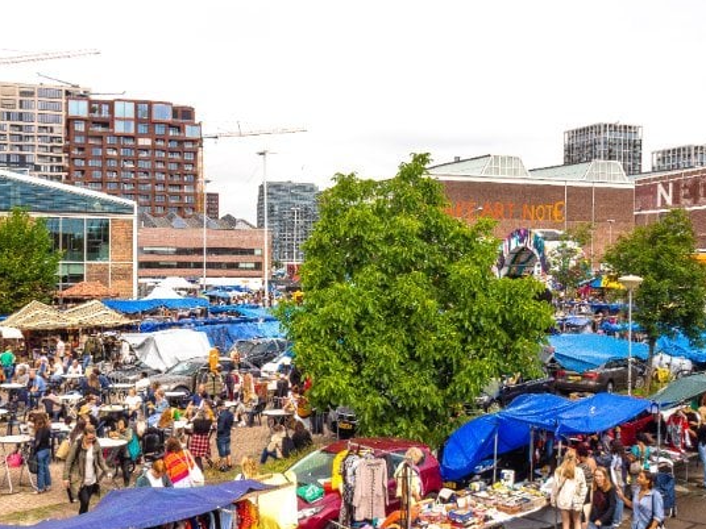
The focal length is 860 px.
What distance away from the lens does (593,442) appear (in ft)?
55.3

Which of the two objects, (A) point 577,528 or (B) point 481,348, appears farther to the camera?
(B) point 481,348

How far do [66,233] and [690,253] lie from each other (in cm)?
5076

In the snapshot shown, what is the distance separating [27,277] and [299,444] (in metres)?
33.1

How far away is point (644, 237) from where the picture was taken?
2987cm

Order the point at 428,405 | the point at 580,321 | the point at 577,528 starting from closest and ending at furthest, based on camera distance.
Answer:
the point at 577,528 < the point at 428,405 < the point at 580,321

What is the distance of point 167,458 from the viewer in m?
13.7

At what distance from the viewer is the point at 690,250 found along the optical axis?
30.0 m

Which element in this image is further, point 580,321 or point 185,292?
point 185,292

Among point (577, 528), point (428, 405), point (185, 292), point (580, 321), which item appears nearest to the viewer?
point (577, 528)

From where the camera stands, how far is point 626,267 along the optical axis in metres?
29.6

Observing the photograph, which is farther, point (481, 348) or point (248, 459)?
point (481, 348)

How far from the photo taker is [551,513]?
47.5ft

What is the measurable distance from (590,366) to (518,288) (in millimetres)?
10354

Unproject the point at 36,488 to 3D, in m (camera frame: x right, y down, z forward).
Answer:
(-6.28, 4.45, 16.79)

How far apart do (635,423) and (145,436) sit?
10.3 meters

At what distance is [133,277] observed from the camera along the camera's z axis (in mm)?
70733

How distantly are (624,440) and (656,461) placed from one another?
7.77ft

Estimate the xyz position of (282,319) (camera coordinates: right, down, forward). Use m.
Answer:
(-1.53, 1.19, 18.61)

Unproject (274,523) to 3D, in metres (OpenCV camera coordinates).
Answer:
(-1.01, 3.35, 11.00)

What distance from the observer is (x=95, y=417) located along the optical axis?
20682 millimetres

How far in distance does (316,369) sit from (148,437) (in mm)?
3875

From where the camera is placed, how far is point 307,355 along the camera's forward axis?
16589 mm
